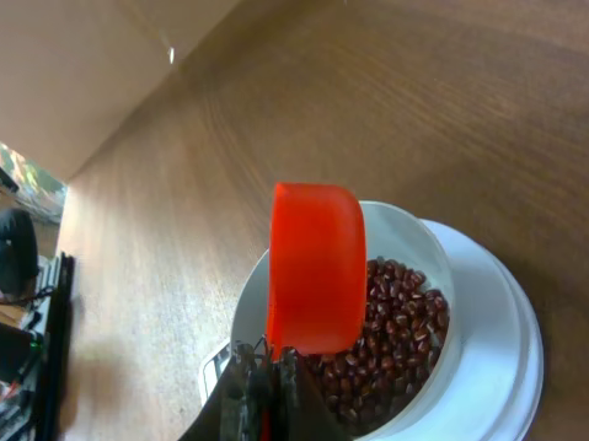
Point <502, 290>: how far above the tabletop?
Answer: Roughly 4 centimetres.
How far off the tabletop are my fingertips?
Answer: Roughly 16 centimetres.
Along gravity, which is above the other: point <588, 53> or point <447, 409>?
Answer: Point <447, 409>.
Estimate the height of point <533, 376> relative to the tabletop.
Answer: Roughly 2 centimetres.
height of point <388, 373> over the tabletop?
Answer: Roughly 5 centimetres.
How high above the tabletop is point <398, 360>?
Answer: Roughly 5 centimetres.
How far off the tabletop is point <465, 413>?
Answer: Roughly 4 centimetres.
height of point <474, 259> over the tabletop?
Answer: Roughly 4 centimetres.
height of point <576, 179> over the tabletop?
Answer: Roughly 0 centimetres.
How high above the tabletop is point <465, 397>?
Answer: Roughly 4 centimetres.
